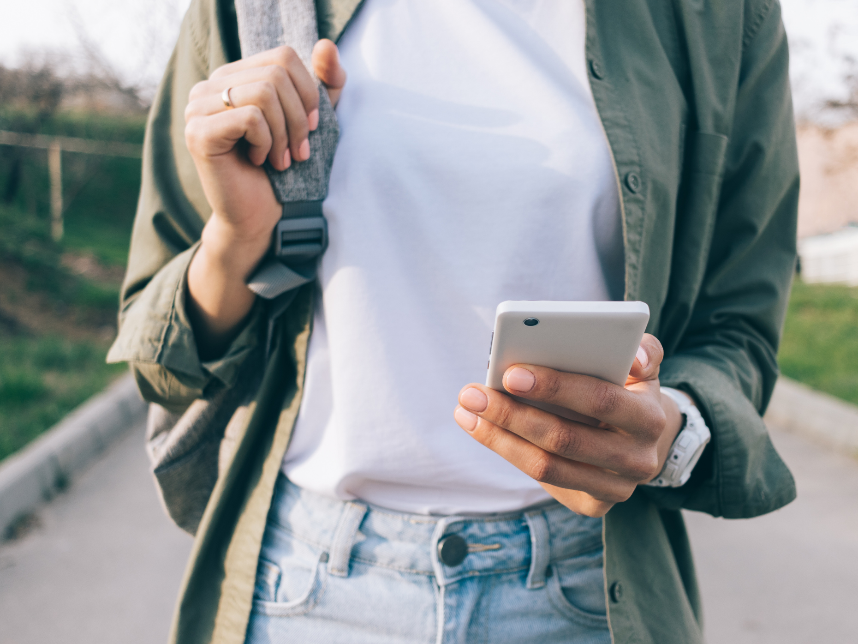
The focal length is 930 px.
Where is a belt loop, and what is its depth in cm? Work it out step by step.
Pixel: (345, 538)
Endpoints: (335, 574), (354, 502)
Apparent span = √((354 - 335)² + (574 - 502)²) = 74 px
Actual span ≈ 4.0 cm
Depth = focal length × actual span / apparent span = 930 × 4.0 / 74 = 50.3 cm
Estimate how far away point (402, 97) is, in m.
0.52
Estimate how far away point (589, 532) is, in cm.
51.4
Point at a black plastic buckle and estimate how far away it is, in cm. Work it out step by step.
Pixel: (300, 232)
Endpoints: (287, 263), (315, 201)
Apparent span = √((315 - 287)² + (263 - 201)²) = 68 px
Actual span ≈ 3.7 cm
Depth = focal length × actual span / apparent span = 930 × 3.7 / 68 = 50.6 cm
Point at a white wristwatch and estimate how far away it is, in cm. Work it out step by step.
Pixel: (683, 444)
Endpoints: (674, 487), (692, 404)
Apparent span = √((692 - 674)² + (487 - 404)²) = 85 px
Actual span ≈ 4.5 cm
Depth = focal length × actual span / apparent span = 930 × 4.5 / 85 = 49.2 cm
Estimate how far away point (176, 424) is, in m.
0.56
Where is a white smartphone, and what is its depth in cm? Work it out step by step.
Pixel: (566, 340)
Endpoints: (489, 349), (643, 331)
Apparent span = √((643 - 489)² + (349 - 331)²) = 155 px
Actual span ≈ 7.0 cm
Depth = focal length × actual span / apparent span = 930 × 7.0 / 155 = 42.0 cm
